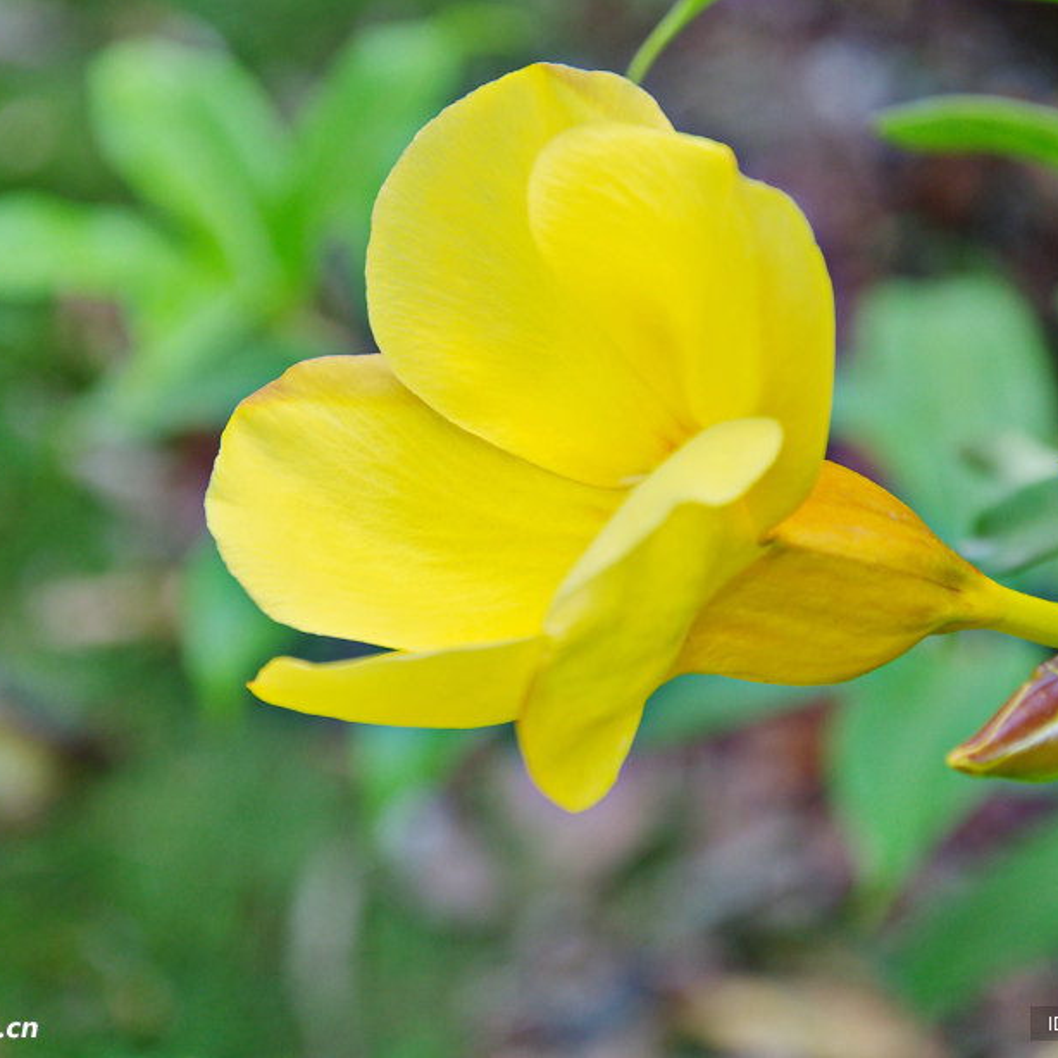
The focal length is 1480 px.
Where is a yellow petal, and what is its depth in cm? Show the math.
Pixel: (507, 286)
Opposite edges: (462, 100), (567, 474)
Apparent span = sqrt((567 - 462)^2 + (474 - 100)^2) = 388 px
Physical span: about 3.8 cm
Depth = focal length * physical span / apparent span = 1480 * 3.8 / 388 = 14.5 cm
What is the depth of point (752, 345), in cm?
13.0
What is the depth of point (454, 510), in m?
0.148
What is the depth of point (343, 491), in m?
0.147
